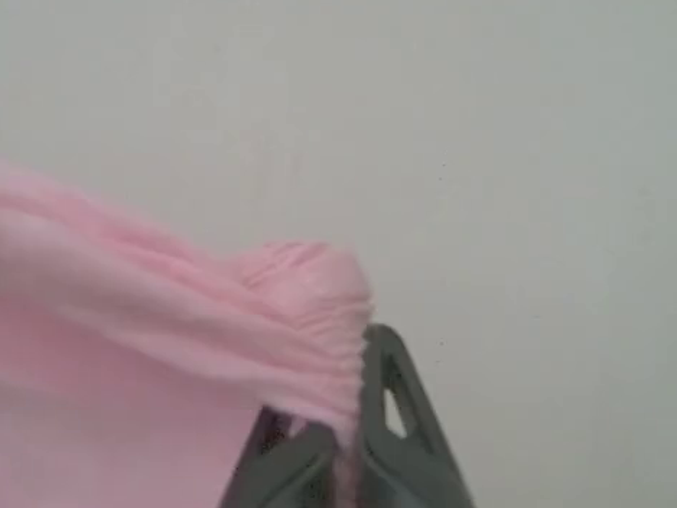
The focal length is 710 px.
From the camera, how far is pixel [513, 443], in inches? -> 13.2 in.
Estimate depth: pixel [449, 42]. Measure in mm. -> 278 mm.
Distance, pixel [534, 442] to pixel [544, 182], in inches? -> 4.9 in.
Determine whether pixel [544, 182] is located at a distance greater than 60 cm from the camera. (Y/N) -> N.
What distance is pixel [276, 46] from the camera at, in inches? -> 11.7 in.
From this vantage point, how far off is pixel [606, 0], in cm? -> 25.8 cm.
